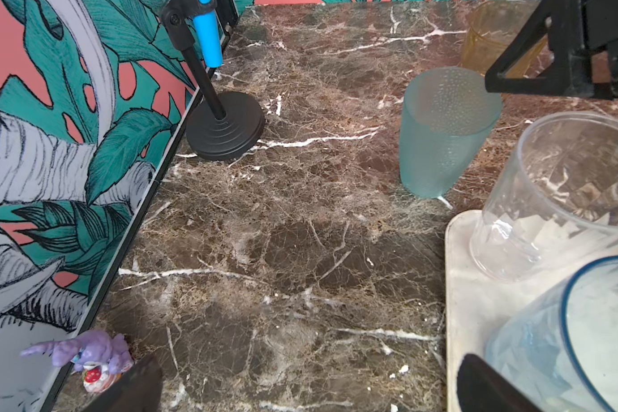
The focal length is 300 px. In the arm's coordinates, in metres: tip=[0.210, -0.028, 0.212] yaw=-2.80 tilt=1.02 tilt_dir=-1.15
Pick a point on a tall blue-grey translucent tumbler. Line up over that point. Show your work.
Tall blue-grey translucent tumbler: at (450, 113)
Spot straight below the gripper: (330, 387)
Gap right in the image ≈ 0.115 m
Gap up in the image ≈ 0.184 m
Image right, in the arm's axes = (cos(yaw), sin(yaw)) = (cos(-2.80), sin(-2.80)) = (-0.942, -0.335)
Image up, in the arm's axes = (-sin(yaw), cos(yaw)) = (0.335, -0.942)
Move = gap right · image right + gap up · image up = 0.115 · (-0.942, -0.335) + 0.184 · (0.335, -0.942) = (-0.047, -0.212) m
Target = tip + move = (0.210, -0.028) + (-0.047, -0.212) = (0.163, -0.240) m
Distance to move = √((-0.047)² + (-0.212)²) = 0.217 m
Lined up before the move (within 0.02 m)? 0.217 ≥ 0.02, so no
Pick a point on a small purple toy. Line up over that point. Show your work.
Small purple toy: at (98, 354)
Spot straight below the gripper: (330, 387)
Gap right in the image ≈ -0.204 m
Gap up in the image ≈ 0.025 m
Image right, in the arm's axes = (cos(yaw), sin(yaw)) = (cos(-2.80), sin(-2.80)) = (-0.942, -0.335)
Image up, in the arm's axes = (-sin(yaw), cos(yaw)) = (0.335, -0.942)
Move = gap right · image right + gap up · image up = -0.204 · (-0.942, -0.335) + 0.025 · (0.335, -0.942) = (0.201, 0.045) m
Target = tip + move = (0.210, -0.028) + (0.201, 0.045) = (0.411, 0.017) m
Distance to move = √(0.201² + 0.045²) = 0.206 m
Lined up before the move (within 0.02 m)? 0.206 ≥ 0.02, so no
